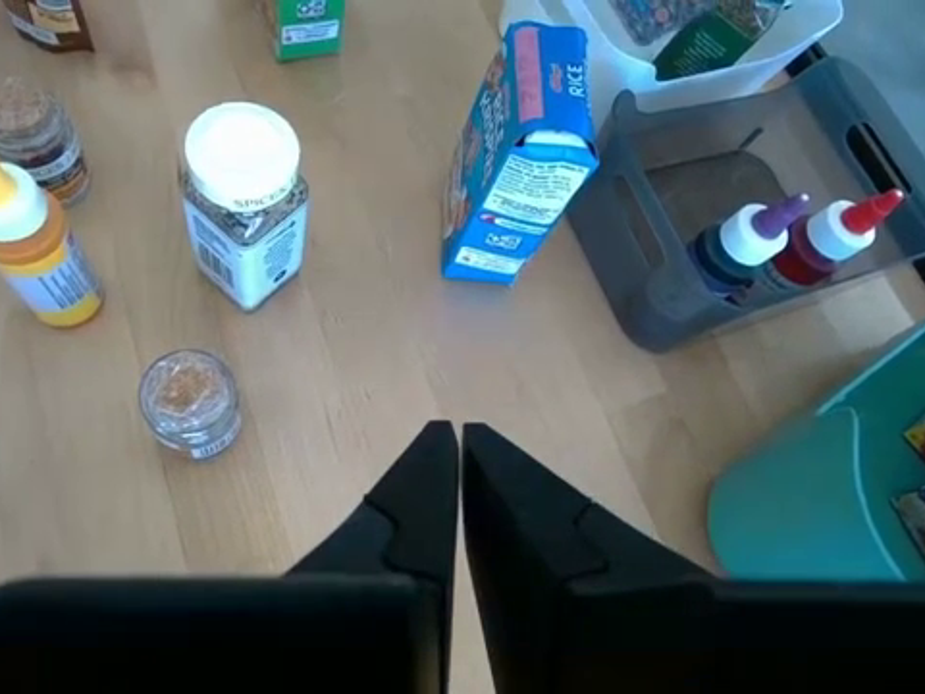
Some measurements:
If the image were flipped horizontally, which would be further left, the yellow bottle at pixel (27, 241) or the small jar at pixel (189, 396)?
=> the small jar
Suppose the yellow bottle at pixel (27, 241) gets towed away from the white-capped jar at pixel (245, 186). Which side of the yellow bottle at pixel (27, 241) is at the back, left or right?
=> right
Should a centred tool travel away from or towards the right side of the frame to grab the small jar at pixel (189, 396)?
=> away from
